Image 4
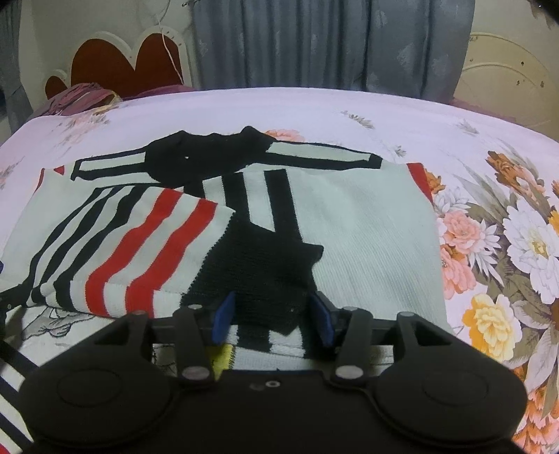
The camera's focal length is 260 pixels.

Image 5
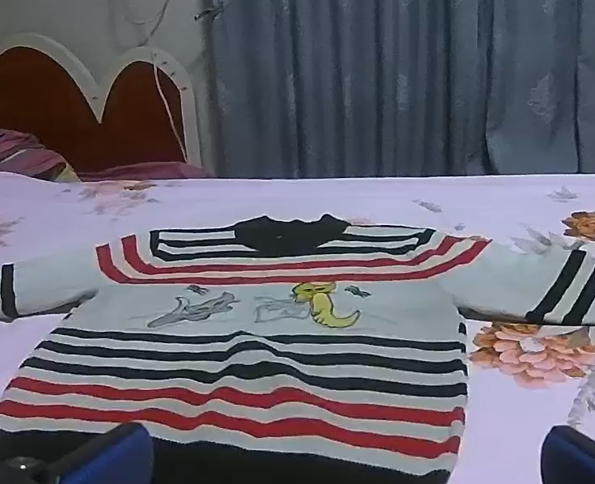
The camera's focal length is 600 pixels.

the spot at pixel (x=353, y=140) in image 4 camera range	12 in
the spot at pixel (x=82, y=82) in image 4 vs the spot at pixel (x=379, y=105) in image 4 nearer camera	the spot at pixel (x=379, y=105) in image 4
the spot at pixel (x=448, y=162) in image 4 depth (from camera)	11 in
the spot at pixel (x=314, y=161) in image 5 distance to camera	80 in
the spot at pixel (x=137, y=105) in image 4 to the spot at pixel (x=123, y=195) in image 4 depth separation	8 in
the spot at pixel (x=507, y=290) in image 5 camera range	24 in
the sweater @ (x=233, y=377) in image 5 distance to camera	20 in
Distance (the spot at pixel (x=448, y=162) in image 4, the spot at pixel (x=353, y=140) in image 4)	5 in
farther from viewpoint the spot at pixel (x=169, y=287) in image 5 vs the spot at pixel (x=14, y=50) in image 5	the spot at pixel (x=14, y=50) in image 5
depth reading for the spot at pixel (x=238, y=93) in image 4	17 in
